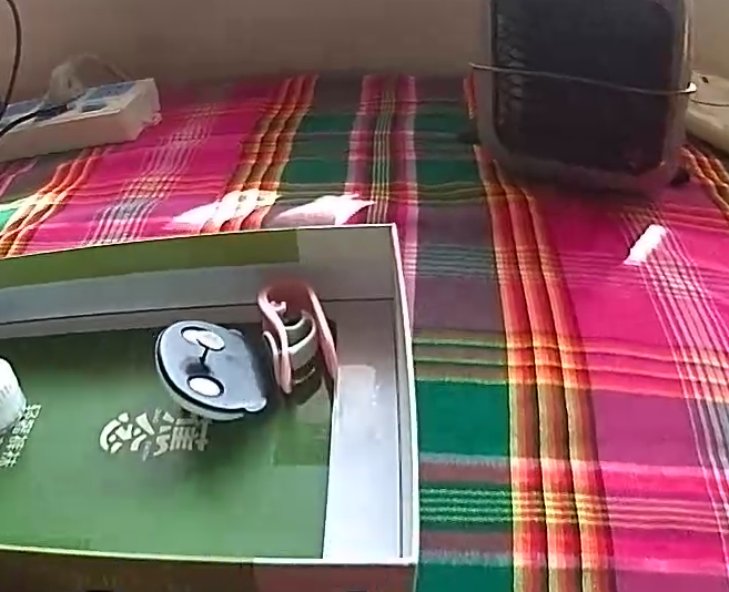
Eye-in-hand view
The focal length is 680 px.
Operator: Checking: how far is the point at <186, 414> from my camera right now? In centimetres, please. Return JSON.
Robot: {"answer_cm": 23.2}
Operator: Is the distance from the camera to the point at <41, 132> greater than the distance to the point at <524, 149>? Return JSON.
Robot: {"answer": true}
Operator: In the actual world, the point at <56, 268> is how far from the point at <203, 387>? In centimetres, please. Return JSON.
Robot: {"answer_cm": 10.2}
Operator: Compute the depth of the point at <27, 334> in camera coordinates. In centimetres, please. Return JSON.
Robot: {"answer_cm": 27.5}
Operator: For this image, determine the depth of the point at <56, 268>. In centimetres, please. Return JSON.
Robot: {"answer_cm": 26.8}
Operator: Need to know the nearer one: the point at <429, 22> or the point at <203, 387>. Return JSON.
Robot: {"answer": "point at <203, 387>"}
